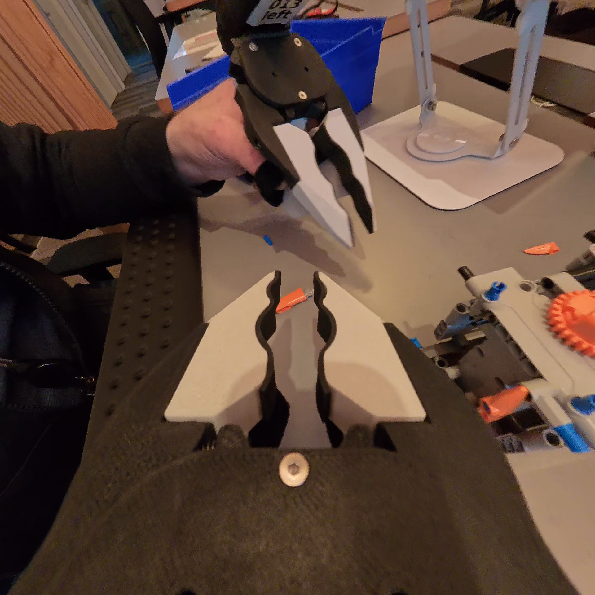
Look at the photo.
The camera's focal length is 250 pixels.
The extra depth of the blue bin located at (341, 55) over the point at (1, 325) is 0.119 metres.
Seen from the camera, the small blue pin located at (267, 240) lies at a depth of 0.302 metres.
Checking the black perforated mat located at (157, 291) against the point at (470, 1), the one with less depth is the black perforated mat located at (157, 291).
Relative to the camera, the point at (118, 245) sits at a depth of 0.512 metres.
